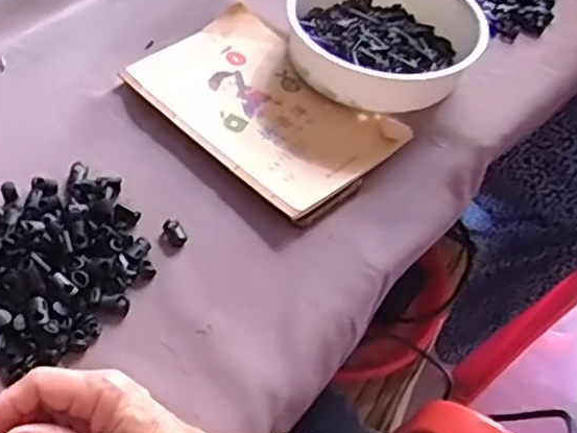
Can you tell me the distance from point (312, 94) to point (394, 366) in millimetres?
284

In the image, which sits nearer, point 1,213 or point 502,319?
point 1,213

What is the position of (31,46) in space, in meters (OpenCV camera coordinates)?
(-0.237, -0.157, 0.581)

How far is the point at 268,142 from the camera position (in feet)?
1.792

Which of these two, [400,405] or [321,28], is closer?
[321,28]

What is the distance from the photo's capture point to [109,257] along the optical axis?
432mm

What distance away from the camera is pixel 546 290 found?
87.5cm

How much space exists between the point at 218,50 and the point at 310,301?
0.266m

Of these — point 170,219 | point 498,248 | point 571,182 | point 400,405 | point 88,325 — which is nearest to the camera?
point 88,325

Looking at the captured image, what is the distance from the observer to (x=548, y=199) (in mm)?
833

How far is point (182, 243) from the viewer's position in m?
0.474

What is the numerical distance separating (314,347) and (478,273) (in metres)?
0.560

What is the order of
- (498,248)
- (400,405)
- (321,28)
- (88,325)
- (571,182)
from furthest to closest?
1. (498,248)
2. (571,182)
3. (400,405)
4. (321,28)
5. (88,325)

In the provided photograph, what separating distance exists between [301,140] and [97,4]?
24.4 cm

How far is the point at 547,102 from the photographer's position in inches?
25.55

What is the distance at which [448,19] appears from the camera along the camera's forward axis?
2.077ft

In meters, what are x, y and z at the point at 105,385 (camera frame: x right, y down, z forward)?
(-0.095, 0.088, 0.326)

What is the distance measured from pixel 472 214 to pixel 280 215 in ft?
1.519

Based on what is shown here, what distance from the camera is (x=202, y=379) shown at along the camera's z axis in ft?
1.360

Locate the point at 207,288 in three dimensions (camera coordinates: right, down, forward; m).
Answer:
(-0.059, 0.051, 0.457)

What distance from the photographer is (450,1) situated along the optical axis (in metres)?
0.628

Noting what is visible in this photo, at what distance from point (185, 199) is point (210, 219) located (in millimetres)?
27
